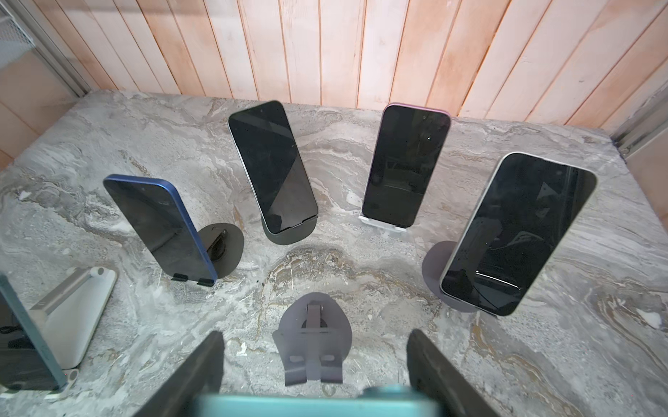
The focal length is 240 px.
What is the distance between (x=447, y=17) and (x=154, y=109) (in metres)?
0.598

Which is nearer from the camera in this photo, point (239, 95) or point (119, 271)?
point (119, 271)

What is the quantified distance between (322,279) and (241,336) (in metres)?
0.116

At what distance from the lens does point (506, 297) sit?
0.837ft

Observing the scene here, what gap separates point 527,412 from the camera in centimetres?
25.8

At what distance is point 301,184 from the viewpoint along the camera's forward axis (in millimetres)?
305

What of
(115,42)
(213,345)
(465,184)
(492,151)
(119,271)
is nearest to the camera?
(213,345)

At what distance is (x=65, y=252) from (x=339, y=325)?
16.74 inches

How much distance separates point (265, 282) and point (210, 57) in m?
0.455

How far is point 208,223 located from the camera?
362 millimetres

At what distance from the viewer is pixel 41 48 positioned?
480mm

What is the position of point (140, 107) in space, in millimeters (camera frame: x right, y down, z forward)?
(-448, -219, 517)

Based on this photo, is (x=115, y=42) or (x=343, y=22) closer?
(x=343, y=22)

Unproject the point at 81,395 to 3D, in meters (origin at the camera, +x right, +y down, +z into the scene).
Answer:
(-0.282, 0.197, 0.246)

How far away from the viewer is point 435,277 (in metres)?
0.326

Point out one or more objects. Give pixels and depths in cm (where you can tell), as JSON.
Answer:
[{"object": "purple phone", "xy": [405, 164], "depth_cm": 29.6}, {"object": "white-edged phone", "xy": [517, 233], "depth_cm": 23.8}, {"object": "teal phone", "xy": [314, 407], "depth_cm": 5.9}, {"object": "empty dark stand", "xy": [309, 343]}]

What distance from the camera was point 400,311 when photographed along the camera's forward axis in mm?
303

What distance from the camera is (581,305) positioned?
0.313 metres
